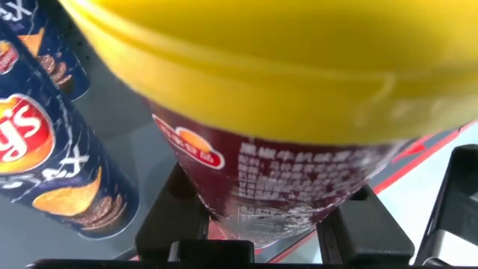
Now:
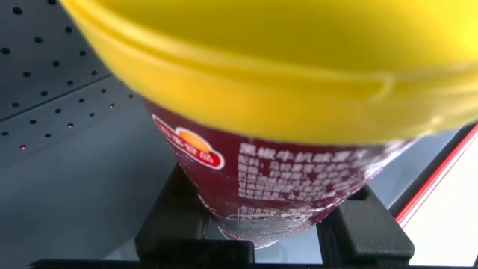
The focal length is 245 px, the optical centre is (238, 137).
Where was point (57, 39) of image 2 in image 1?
out of view
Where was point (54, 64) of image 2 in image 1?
out of view
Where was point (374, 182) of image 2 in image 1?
hidden
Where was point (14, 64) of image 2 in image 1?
out of view
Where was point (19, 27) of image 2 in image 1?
out of view
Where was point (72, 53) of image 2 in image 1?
out of view
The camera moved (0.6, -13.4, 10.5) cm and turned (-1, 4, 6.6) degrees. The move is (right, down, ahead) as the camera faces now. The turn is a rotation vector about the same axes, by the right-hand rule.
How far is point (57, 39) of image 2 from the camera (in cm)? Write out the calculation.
In image 1: out of view, so can't triangulate
Estimated depth ≈ 21.7 cm
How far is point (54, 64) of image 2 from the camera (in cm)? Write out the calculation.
In image 1: out of view, so can't triangulate
Estimated depth ≈ 23.1 cm
